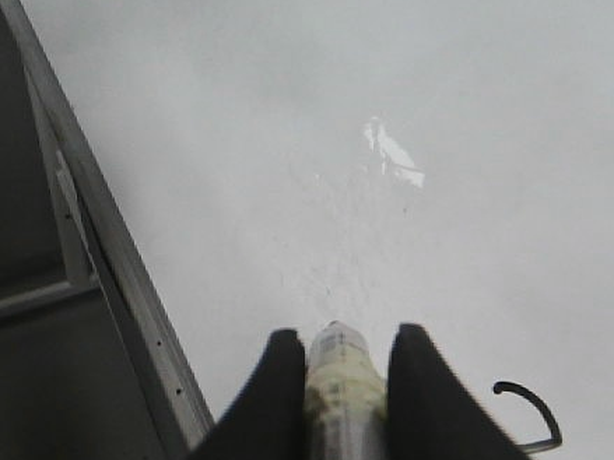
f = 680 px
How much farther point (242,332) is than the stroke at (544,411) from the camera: 9.7 cm.
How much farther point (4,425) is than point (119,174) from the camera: 83.5 cm.
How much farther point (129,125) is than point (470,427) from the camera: 37.7 cm.
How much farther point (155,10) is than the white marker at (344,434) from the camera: 38.1 cm.
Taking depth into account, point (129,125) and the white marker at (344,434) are 39.9 cm apart.
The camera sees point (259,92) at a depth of 40.1 cm.
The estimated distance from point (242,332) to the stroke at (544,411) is 16.0 cm.
